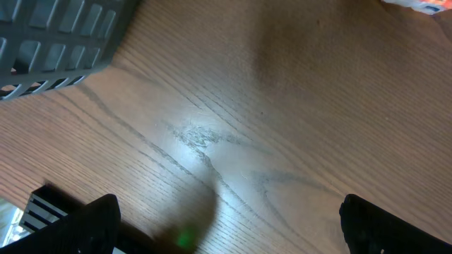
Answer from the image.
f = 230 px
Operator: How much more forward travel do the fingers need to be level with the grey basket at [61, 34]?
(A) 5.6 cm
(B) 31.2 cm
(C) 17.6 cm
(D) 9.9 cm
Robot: (D)
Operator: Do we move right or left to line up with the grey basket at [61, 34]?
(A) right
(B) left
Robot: (B)
